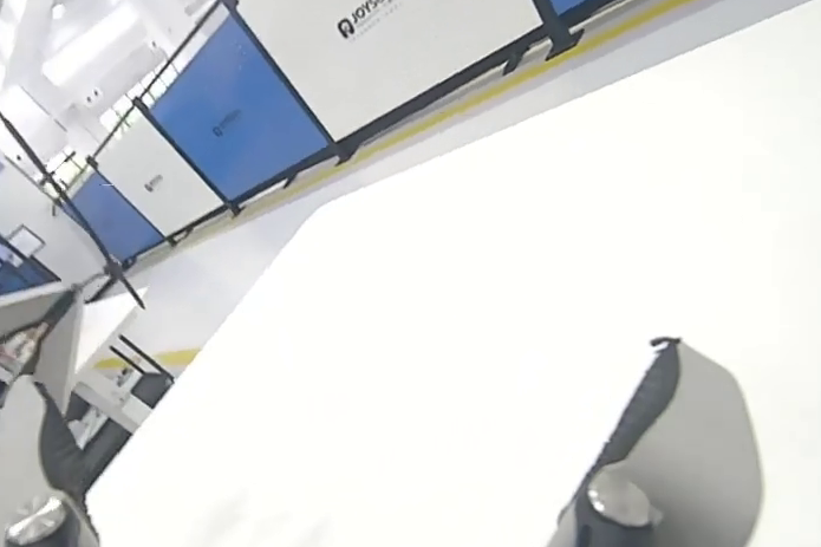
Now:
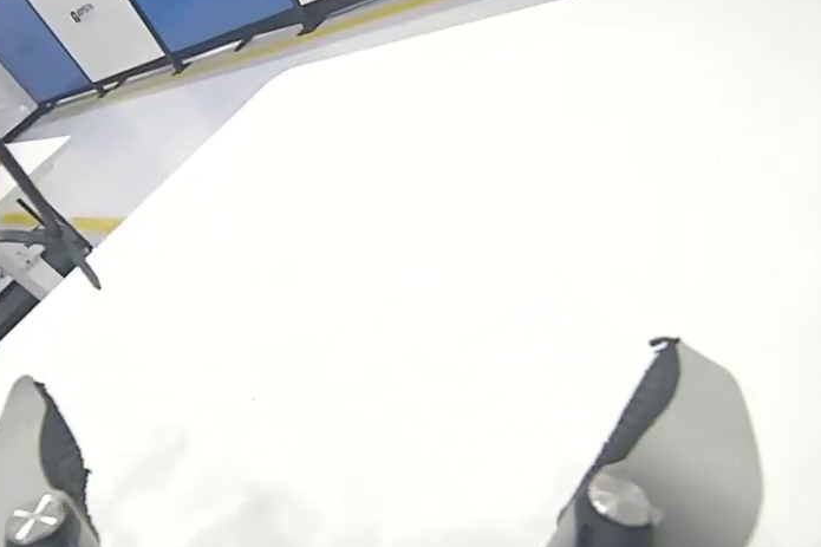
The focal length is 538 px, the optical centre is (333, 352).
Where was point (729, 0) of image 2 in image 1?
[667, 98]
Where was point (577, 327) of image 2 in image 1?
[567, 384]
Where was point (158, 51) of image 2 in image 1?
[218, 201]
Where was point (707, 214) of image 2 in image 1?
[662, 275]
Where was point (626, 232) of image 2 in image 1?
[600, 300]
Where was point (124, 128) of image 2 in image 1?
[194, 269]
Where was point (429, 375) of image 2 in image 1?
[453, 442]
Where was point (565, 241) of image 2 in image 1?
[552, 315]
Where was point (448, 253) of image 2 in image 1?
[461, 339]
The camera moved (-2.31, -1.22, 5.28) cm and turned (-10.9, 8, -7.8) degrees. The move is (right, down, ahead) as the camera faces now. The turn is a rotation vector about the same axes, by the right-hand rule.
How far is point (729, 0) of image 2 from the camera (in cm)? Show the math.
Same point in image 1: (667, 98)
Lens distortion: small
Without the rotation = (667, 98) rotated by (10.9, -8, 7.8) degrees = (636, 33)
Shift in x = 636 - 729 = -93 px
Pixels from centre = 636 - 333 = 303 px
Depth = (focal length · move right - pixels from centre · move ahead) / shift = (538 · (-2.31) - 303 · 5.28) / (-93) = (-1242.78 - 1599.84) / (-93) = -2842.62 / (-93) = 30.6 cm
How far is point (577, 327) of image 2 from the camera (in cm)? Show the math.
Same point in image 1: (567, 384)
Lens distortion: small
Without the rotation = (567, 384) rotated by (10.9, -8, 7.8) degrees = (483, 307)
Shift in x = 483 - 577 = -94 px
Pixels from centre = 483 - 333 = 150 px
Depth = (focal length · move right - pixels from centre · move ahead) / shift = (538 · (-2.31) - 150 · 5.28) / (-94) = (-1242.78 - 792) / (-94) = -2034.78 / (-94) = 21.6 cm
